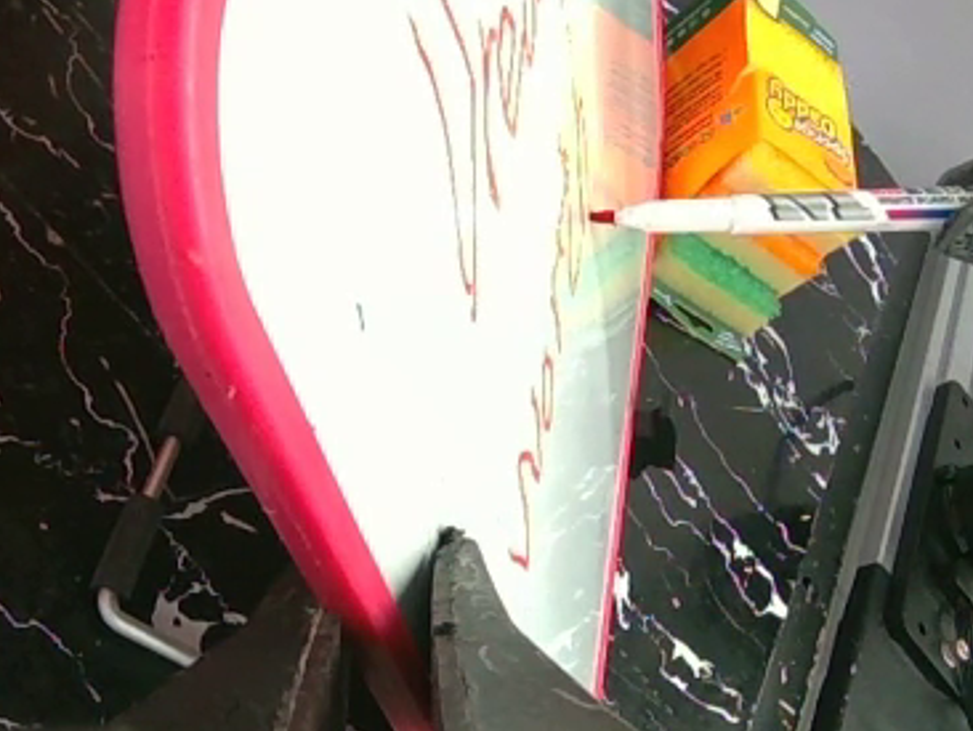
- Is the marker at column 889, row 208 positioned right of where the gripper is? Return a boolean.
- True
- Against the marker at column 889, row 208, is the whiteboard at column 386, row 91 positioned right or left in this shot?
- Left
- Taking the marker at column 889, row 208 as the reference, is the whiteboard at column 386, row 91 closer or farther from the camera's point of view?
- Closer
